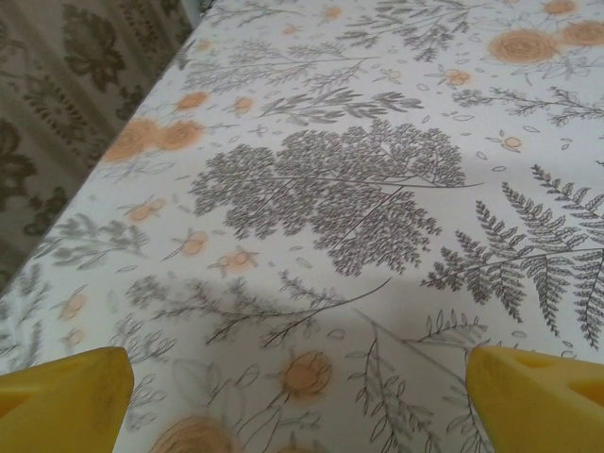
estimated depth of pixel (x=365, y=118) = 23.2 cm
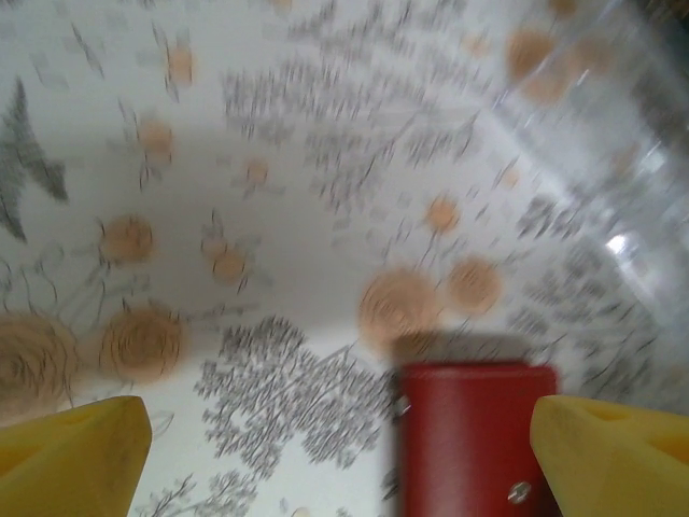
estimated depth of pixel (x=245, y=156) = 17.9 cm
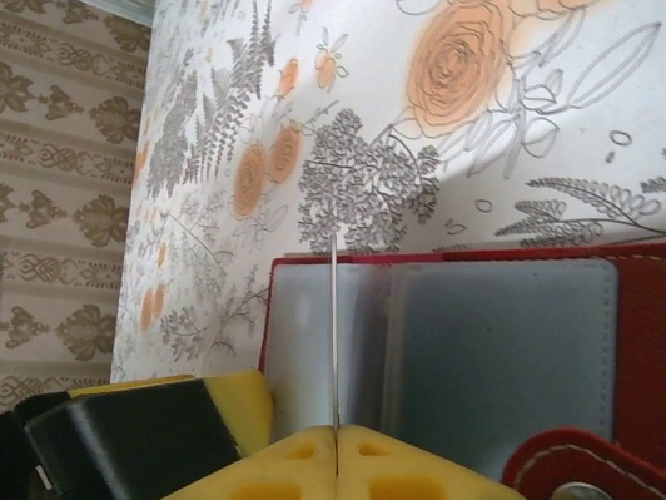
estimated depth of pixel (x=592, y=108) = 10.3 cm
